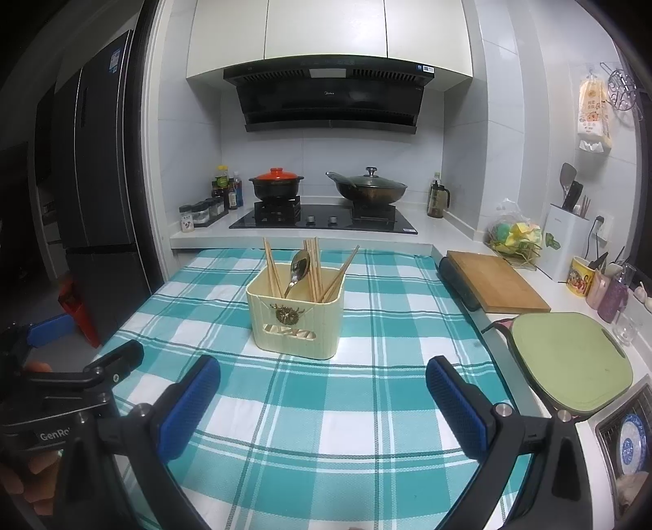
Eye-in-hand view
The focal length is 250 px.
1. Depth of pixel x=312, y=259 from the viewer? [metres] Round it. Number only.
0.48
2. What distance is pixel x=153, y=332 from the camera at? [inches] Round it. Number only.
19
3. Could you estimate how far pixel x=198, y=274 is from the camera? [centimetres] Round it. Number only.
72
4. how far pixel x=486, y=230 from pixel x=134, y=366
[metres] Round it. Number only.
1.10
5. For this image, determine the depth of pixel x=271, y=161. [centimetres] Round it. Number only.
125
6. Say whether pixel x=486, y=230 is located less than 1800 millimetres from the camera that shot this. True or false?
true
